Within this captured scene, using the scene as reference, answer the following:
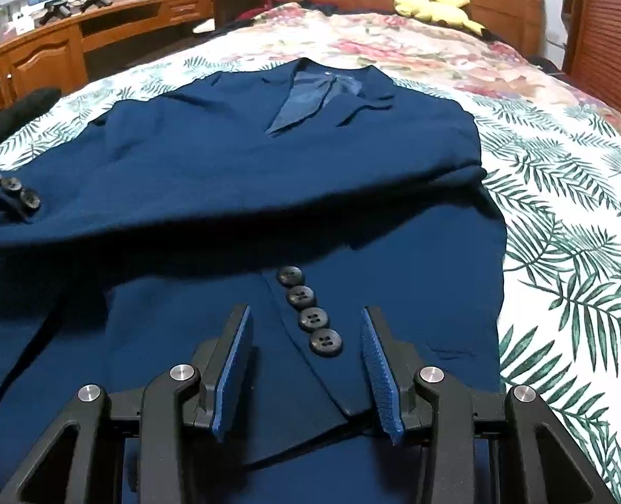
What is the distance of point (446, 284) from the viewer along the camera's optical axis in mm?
166

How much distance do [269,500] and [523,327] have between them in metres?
0.16

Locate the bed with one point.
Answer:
[600, 208]

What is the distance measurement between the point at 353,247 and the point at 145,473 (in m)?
0.16

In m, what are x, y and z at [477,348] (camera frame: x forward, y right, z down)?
(0.135, 0.080, 0.047)

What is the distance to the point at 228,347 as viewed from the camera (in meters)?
0.09

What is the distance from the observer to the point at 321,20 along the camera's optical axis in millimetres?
1198

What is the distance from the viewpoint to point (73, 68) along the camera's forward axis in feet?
2.83

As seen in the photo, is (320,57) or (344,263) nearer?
(344,263)

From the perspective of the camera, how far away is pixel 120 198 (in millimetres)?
180

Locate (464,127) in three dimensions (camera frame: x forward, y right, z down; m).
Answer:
(0.308, 0.173, -0.136)

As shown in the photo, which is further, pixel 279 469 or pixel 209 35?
pixel 209 35

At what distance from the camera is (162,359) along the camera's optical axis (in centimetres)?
11.7

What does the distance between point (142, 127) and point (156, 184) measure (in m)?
0.16

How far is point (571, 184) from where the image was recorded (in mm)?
267

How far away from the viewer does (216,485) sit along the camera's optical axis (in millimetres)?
87

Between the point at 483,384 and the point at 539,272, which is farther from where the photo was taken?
the point at 539,272
